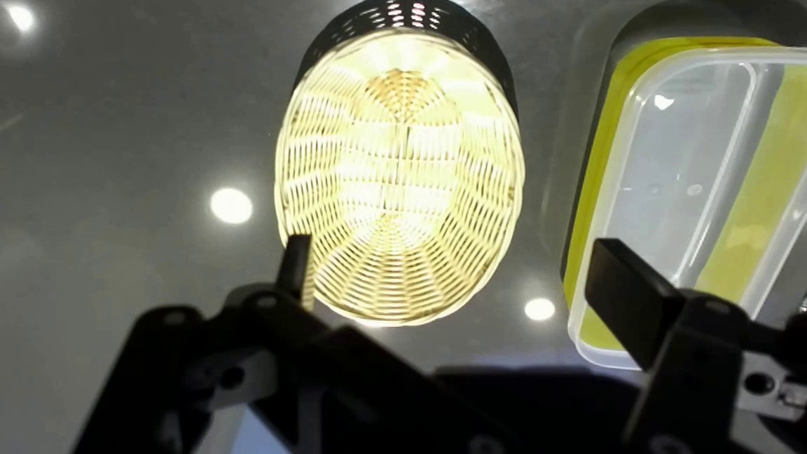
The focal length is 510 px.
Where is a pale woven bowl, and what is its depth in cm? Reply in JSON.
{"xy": [394, 180], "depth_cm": 39.6}
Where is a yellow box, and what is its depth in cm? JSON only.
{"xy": [687, 195], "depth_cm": 37.2}
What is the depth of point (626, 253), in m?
0.144
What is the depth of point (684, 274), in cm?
40.1
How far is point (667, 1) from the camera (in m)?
0.312
